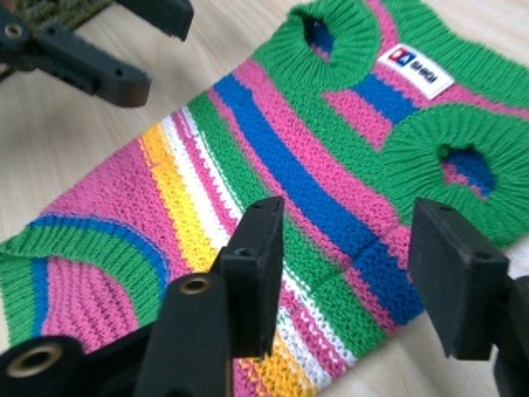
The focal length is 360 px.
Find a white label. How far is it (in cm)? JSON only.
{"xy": [404, 58], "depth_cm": 17.1}
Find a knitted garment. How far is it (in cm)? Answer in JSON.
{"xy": [316, 128], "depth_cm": 17.0}
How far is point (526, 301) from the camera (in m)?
0.061
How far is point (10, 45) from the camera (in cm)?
13.5
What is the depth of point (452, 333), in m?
0.076
